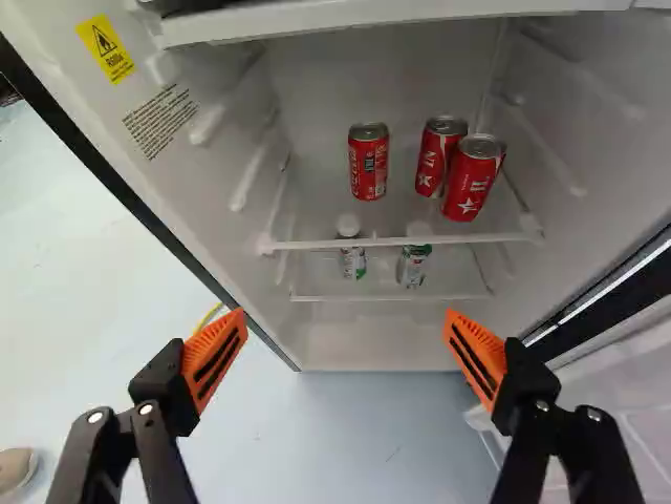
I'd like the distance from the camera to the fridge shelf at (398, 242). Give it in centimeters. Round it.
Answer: I'd estimate 35 cm.
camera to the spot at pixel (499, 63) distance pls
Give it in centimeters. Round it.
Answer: It's roughly 40 cm from the lens.
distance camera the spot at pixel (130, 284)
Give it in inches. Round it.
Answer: The depth is 33 in.
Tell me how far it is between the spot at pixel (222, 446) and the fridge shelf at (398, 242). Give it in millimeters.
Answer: Roughly 586 mm in a straight line.
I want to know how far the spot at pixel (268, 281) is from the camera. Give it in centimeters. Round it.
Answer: The camera is 41 cm from the spot at pixel (268, 281).
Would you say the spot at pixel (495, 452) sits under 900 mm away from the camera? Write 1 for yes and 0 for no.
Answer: 1
